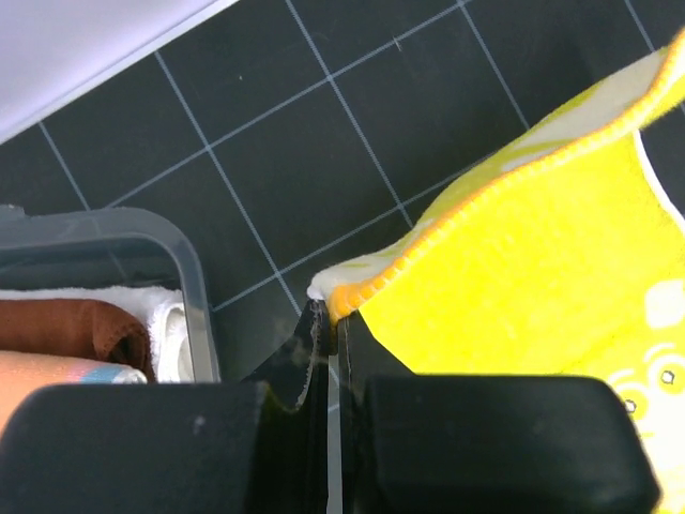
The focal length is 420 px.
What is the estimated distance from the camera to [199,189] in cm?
31.6

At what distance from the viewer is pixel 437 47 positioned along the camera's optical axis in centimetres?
30.7

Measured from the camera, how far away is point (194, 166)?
315 millimetres

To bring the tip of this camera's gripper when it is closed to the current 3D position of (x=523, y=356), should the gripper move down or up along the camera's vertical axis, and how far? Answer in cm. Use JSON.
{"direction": "down", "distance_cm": 5.0}

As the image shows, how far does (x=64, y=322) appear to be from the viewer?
0.27 metres

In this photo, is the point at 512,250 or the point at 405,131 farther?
the point at 405,131

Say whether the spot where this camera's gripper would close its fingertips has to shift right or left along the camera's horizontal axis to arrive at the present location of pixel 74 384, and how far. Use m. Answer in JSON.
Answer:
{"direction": "left", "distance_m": 0.019}

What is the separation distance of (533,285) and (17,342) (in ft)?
1.13

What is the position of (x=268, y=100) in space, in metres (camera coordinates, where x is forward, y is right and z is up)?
(0.312, -0.056, 0.119)

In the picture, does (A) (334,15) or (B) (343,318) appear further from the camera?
(A) (334,15)

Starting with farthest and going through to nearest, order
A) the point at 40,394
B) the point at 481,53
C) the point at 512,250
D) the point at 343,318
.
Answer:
the point at 481,53
the point at 512,250
the point at 343,318
the point at 40,394

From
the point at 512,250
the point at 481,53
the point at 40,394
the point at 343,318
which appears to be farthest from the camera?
the point at 481,53

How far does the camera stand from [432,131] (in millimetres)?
309

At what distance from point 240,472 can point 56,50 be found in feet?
1.18

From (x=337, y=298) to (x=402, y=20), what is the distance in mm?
260

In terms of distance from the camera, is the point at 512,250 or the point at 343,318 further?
the point at 512,250

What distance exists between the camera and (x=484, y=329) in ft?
0.95

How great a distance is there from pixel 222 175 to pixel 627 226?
11.63 inches

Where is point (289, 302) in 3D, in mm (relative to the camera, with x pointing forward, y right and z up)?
(317, -41, -32)

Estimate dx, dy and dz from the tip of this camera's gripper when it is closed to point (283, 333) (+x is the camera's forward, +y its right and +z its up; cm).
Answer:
(16.8, -4.2, -3.8)

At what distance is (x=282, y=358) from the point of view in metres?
0.09

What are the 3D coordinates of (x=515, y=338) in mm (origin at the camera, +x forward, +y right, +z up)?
(293, 120, -56)

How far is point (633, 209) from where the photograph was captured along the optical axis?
29.4 centimetres

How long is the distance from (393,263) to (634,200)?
0.25 meters

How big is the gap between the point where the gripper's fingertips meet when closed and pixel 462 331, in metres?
0.17

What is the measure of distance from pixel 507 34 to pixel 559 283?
18.4 cm

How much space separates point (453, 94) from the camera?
12.10 inches
